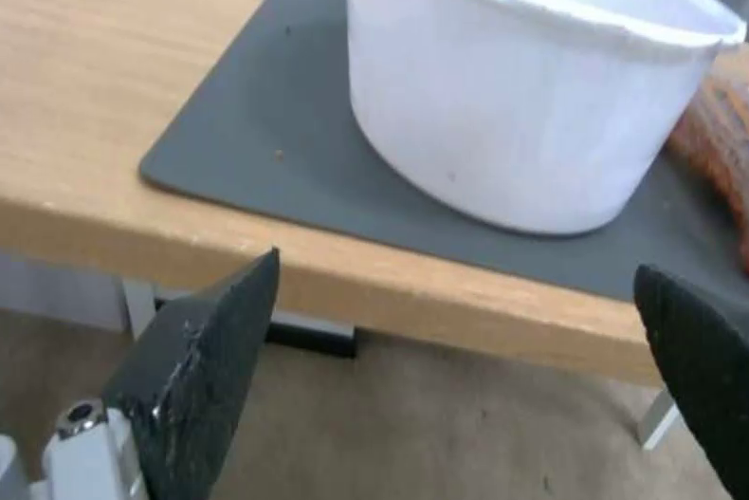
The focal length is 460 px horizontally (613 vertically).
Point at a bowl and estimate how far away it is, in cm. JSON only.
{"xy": [524, 96], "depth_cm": 20.2}
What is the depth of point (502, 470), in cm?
104.0
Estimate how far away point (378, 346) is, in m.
1.207
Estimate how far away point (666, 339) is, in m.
0.110
